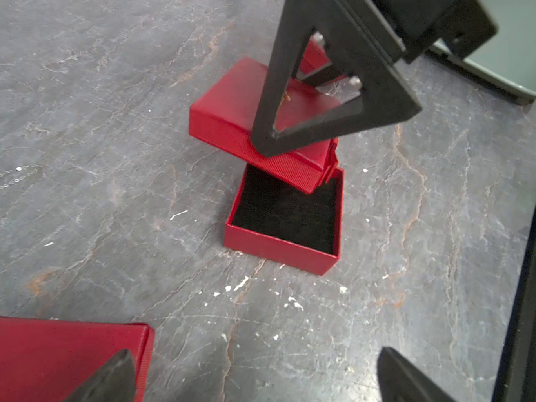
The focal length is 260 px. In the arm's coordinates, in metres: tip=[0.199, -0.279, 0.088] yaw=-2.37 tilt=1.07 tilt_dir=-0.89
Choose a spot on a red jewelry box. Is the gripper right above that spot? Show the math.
Red jewelry box: pixel (20, 364)
Spot straight below the gripper: (233, 375)
Gap right in the image ~ -0.103 m
Gap up in the image ~ 0.001 m
Image right, in the arm's axes = (cos(yaw), sin(yaw)) = (cos(-2.37), sin(-2.37)) = (-0.717, -0.697)
Image up, in the arm's axes = (-sin(yaw), cos(yaw)) = (0.697, -0.717)
Move = gap right * image right + gap up * image up = -0.103 * (-0.717, -0.697) + 0.001 * (0.697, -0.717) = (0.075, 0.071) m
Goal = tip + move = (0.199, -0.279) + (0.075, 0.071) = (0.274, -0.208) m
Distance to move = sqrt(0.075**2 + 0.071**2) = 0.103 m
Lined up (within 0.02 m)? 0.103 >= 0.02, so no
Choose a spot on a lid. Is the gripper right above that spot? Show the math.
Lid: pixel (222, 115)
Spot straight below the gripper: (233, 375)
Gap right in the image ~ -0.021 m
Gap up in the image ~ 0.116 m
Image right, in the arm's axes = (cos(yaw), sin(yaw)) = (cos(-2.37), sin(-2.37)) = (-0.717, -0.697)
Image up, in the arm's axes = (-sin(yaw), cos(yaw)) = (0.697, -0.717)
Move = gap right * image right + gap up * image up = -0.021 * (-0.717, -0.697) + 0.116 * (0.697, -0.717) = (0.096, -0.069) m
Goal = tip + move = (0.199, -0.279) + (0.096, -0.069) = (0.295, -0.348) m
Distance to move = sqrt(0.096**2 + (-0.069)**2) = 0.118 m
Lined up (within 0.02 m)? 0.118 >= 0.02, so no
